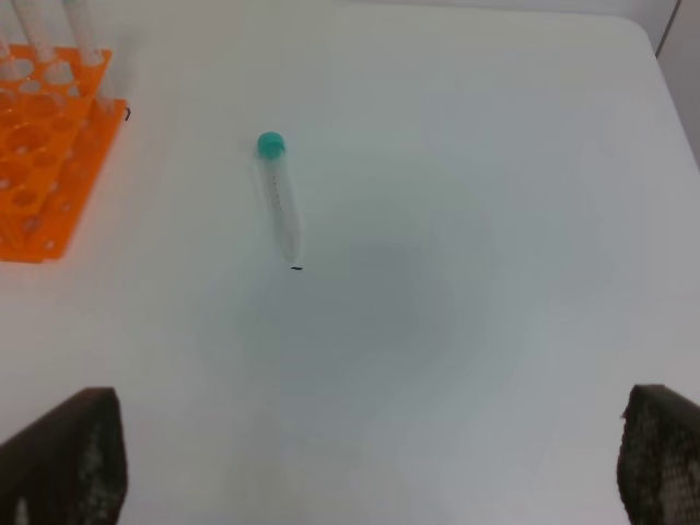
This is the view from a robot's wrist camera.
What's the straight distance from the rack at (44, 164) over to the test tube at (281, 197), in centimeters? around 17.0 centimeters
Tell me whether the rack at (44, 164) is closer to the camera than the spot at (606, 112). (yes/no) yes
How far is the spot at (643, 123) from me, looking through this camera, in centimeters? around 57.2 centimeters
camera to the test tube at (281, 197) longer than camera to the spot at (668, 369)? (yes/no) yes
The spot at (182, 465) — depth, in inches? around 15.1 inches
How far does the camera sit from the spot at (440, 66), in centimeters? around 62.7 centimeters
